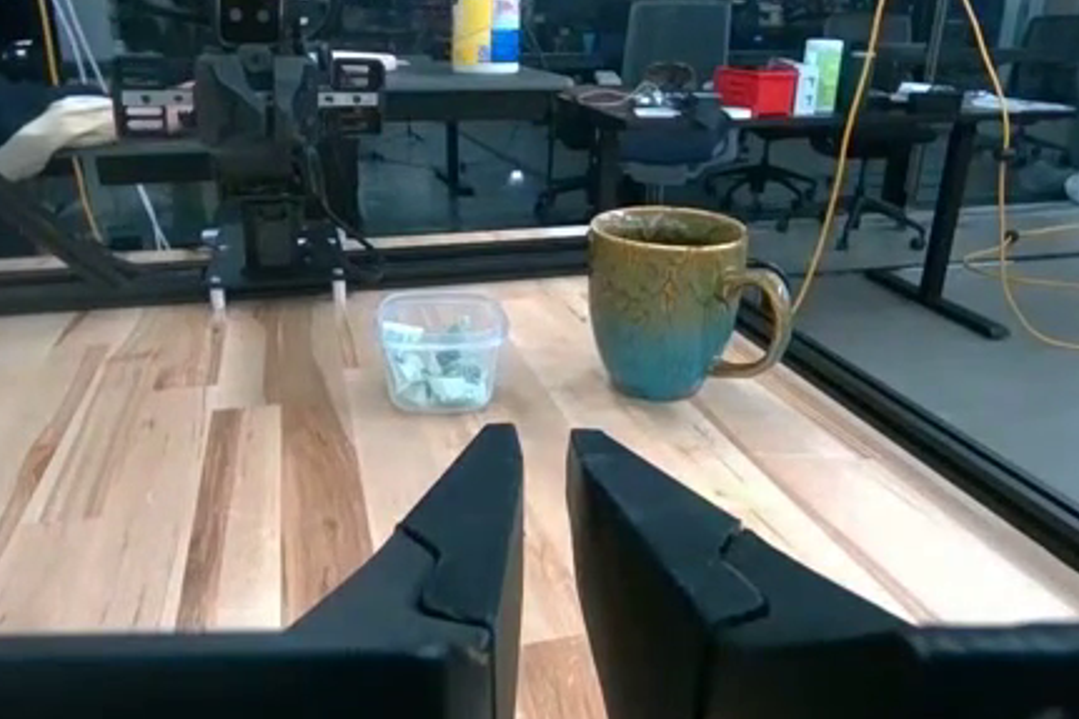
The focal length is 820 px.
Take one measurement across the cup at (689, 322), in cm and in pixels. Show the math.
Actual size ≈ 12.8 cm
Edge pixels: (689, 209), (689, 394)
Size in the image = 394 − 209 = 185 px
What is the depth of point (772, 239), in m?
3.582
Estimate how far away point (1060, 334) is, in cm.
285.8
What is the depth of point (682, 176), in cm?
269.1
